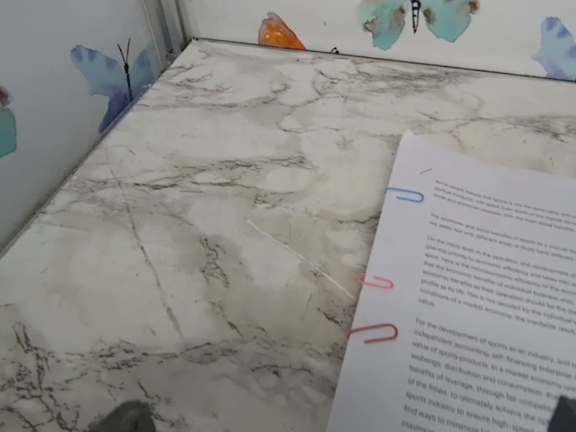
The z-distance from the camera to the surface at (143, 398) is 21.0 centimeters.
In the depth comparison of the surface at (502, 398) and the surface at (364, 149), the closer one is the surface at (502, 398).
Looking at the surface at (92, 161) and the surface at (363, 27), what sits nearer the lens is the surface at (92, 161).
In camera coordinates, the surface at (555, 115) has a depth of 32.9 centimeters.
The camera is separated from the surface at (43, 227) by 28.6 centimeters.
